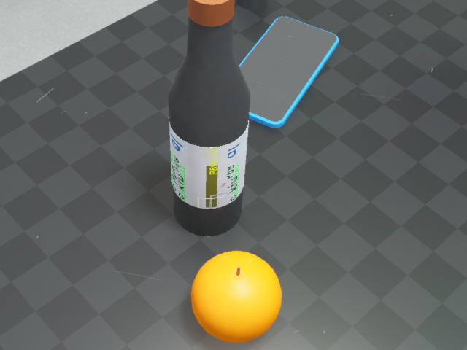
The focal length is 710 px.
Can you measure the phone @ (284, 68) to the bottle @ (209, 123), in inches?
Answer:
10.0 inches
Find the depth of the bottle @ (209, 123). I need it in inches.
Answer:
19.7 inches
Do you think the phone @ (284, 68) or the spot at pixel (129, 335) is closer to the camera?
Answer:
the spot at pixel (129, 335)
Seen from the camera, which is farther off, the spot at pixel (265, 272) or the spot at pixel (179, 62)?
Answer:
the spot at pixel (179, 62)
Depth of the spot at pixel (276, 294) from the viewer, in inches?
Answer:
20.5 inches
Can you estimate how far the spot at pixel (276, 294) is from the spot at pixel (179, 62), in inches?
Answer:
12.4 inches
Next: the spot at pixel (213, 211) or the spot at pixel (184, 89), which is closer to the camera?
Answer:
the spot at pixel (184, 89)
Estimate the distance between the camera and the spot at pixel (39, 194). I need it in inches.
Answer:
24.8 inches
